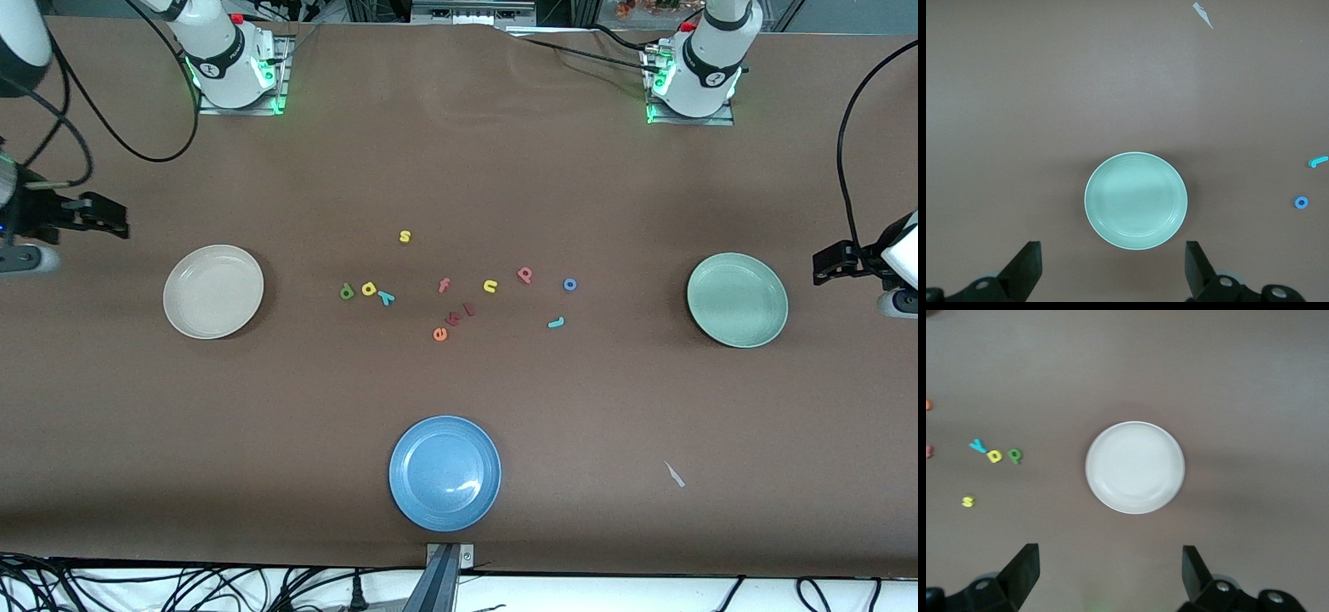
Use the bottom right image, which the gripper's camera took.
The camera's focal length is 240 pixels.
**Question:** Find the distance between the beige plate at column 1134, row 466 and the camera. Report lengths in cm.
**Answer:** Maybe 51.8cm.

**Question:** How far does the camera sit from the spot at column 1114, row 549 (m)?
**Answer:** 0.580m, roughly.

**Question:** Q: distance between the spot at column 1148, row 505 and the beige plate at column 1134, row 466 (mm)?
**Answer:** It's about 92mm.

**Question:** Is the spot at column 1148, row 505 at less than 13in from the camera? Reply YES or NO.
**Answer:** NO

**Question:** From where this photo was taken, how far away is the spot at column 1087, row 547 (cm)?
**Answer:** 58.1cm or so.

